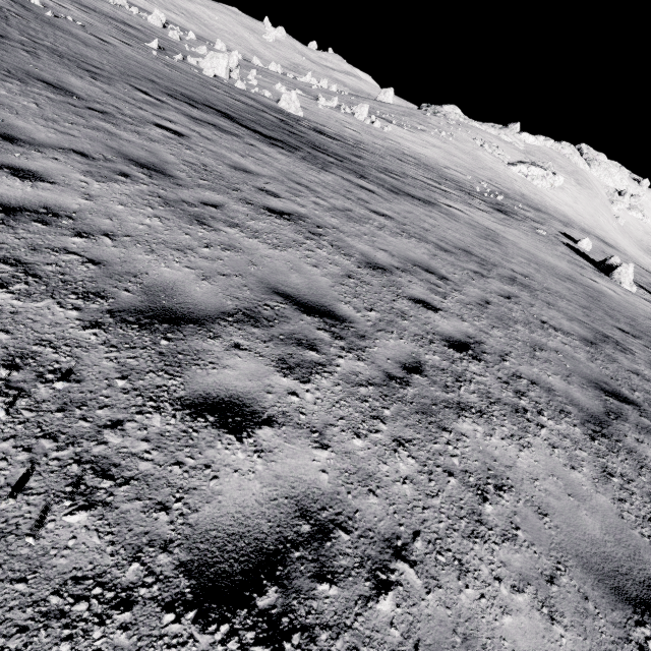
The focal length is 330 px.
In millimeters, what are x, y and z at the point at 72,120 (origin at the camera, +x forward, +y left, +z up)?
(5875, 4562, 3699)

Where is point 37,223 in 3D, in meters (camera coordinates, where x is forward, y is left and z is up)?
(3.31, 2.94, 1.04)

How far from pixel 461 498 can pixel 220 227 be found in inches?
178

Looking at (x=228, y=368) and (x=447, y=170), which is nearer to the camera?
(x=228, y=368)

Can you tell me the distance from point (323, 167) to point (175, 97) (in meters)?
5.55

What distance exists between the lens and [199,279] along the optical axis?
3.65 meters

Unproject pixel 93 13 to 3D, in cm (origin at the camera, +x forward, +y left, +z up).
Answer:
(2125, 1517, 2035)

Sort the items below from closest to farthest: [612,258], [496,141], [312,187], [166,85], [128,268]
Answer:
[128,268], [312,187], [166,85], [612,258], [496,141]

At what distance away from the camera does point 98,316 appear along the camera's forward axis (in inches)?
106

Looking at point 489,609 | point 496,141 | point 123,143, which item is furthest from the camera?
point 496,141

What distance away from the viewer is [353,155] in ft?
59.2

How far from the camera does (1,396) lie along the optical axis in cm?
197

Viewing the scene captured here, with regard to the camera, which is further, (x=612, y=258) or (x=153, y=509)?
(x=612, y=258)

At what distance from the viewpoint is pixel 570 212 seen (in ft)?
172

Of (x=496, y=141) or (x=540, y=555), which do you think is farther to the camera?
(x=496, y=141)

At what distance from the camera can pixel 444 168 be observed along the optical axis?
30.6 meters

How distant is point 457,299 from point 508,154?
6434 cm

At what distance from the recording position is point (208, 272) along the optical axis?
3.82 meters

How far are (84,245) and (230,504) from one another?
2996 millimetres

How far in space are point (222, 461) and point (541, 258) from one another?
18157 millimetres

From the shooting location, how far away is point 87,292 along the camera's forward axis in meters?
2.86

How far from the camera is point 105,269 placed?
318cm

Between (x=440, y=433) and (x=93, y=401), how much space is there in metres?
2.94
